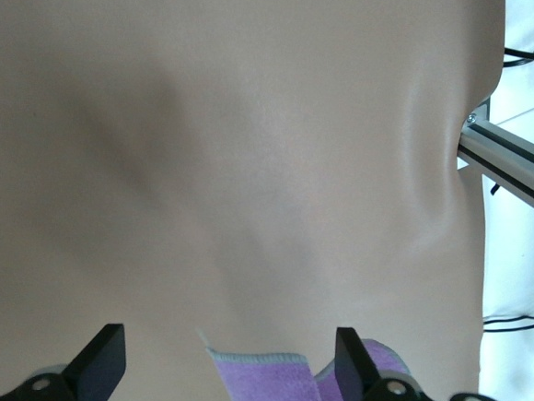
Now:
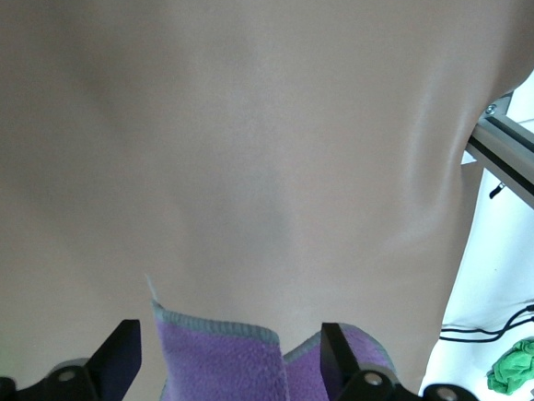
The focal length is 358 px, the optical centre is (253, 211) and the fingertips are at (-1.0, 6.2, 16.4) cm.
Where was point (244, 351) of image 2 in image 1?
[283, 372]
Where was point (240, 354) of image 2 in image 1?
[280, 375]
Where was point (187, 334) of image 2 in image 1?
[241, 367]
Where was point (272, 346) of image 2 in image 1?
[302, 365]
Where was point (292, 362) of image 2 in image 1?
[327, 376]
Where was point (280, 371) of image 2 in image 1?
[310, 383]
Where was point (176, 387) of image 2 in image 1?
out of view
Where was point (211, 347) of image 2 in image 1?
[260, 373]
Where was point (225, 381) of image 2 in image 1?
[273, 395]
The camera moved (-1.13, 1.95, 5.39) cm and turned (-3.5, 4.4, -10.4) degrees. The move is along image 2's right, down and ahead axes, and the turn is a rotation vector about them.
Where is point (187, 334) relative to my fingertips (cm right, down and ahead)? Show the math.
In image 1: (241, 367)
Lens distortion: small
Without the rotation = (241, 367) rotated by (3.5, -4.4, 10.4) degrees = (188, 336)
Shift in y = 336 - 334 = 2 px, too small to triangulate
Estimated depth ~ 16.1 cm
Right of the camera = (x - centre x) * depth / focal length = (187 - 253) * 16.1 / 358 = -3.0 cm
Down from the camera = (y - centre y) * depth / focal length = (334 - 211) * 16.1 / 358 = 5.5 cm
Offset = (right, down, depth) - fingertips = (-3.0, 5.5, 16.1) - (-1.0, 6.2, 16.4) = (-2.0, -0.7, -0.3) cm
Between the fingers? yes
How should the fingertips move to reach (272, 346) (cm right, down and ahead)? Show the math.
In image 1: (302, 365)
Lens distortion: small
Without the rotation = (302, 365) rotated by (3.5, -4.4, 10.4) degrees = (248, 343)
Shift in x = 248 - 272 = -24 px
Pixels from centre = 248 - 253 = -5 px
Depth = (focal length * move right - pixels from centre * move ahead) / shift = (358 * (-1.13) - (-5) * 5.39) / (-24) = (-404.54 - (-26.95)) / (-24) = -377.59 / (-24) = 15.7 cm
Right of the camera = (x - centre x) * depth / focal length = (272 - 253) * 15.7 / 358 = 0.8 cm
Down from the camera = (y - centre y) * depth / focal length = (346 - 211) * 15.7 / 358 = 5.9 cm
Offset = (right, down, depth) - fingertips = (0.8, 5.9, 15.7) - (-1.0, 6.2, 16.4) = (1.8, -0.3, -0.7) cm
Between the fingers? yes
